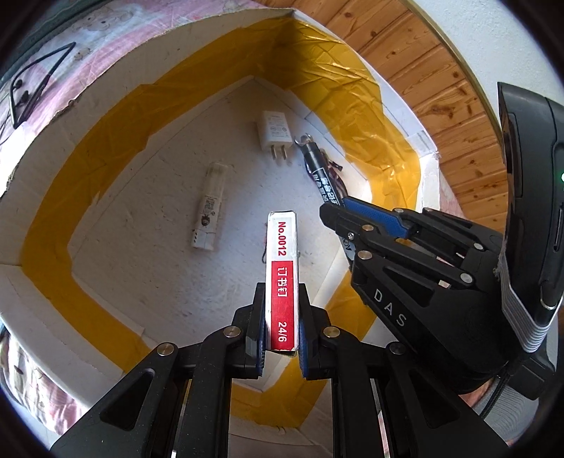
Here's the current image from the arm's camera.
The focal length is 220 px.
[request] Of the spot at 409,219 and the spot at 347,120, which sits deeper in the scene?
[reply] the spot at 347,120
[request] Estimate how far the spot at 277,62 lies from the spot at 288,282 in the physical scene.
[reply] ~24.4 centimetres
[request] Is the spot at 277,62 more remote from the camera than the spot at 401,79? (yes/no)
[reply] no
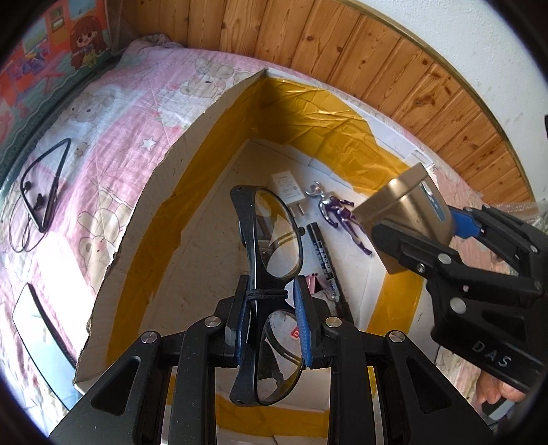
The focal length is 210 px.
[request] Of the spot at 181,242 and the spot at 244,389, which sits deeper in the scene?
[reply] the spot at 181,242
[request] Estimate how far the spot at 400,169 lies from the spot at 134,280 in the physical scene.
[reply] ~29.6 centimetres
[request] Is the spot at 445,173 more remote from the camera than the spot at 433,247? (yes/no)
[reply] yes
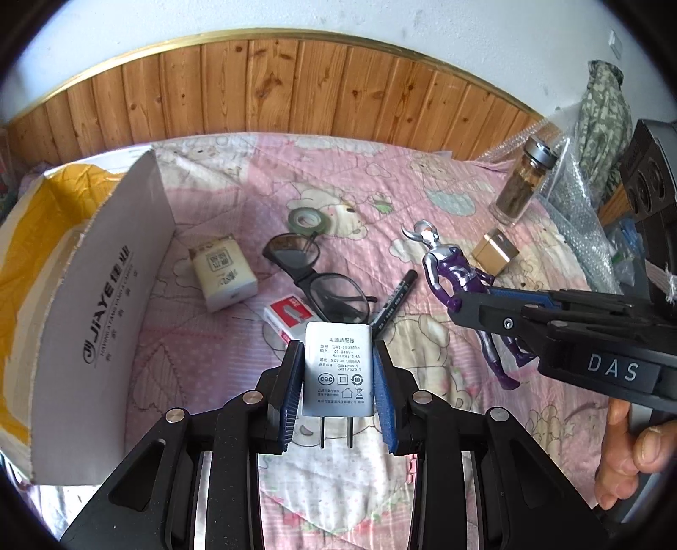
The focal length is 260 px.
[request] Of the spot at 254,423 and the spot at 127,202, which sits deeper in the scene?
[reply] the spot at 127,202
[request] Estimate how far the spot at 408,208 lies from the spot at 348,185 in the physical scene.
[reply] ~10.1 centimetres
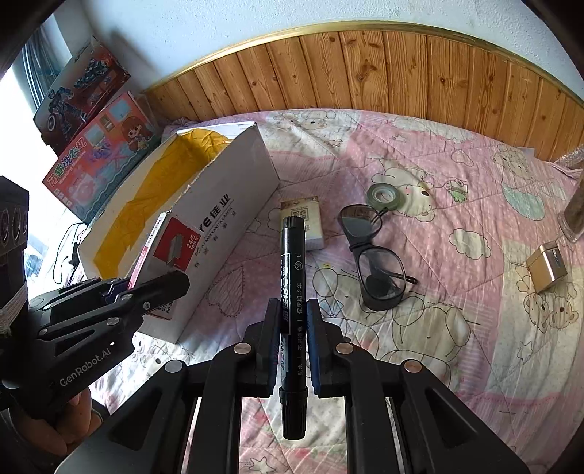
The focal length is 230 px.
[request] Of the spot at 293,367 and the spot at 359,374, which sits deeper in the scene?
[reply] the spot at 293,367
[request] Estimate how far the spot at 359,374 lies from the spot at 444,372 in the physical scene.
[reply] ~18.5 centimetres
